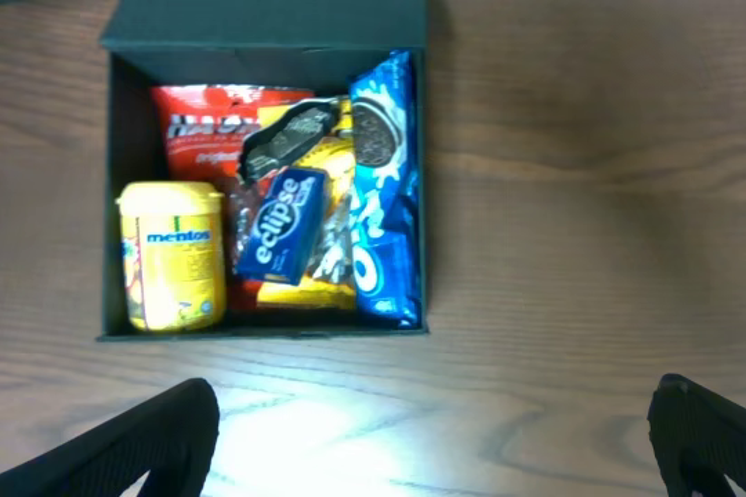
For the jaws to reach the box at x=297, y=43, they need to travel 83 millimetres to the left, 71 millimetres up and 229 millimetres forward.
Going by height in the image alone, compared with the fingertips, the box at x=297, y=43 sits higher.
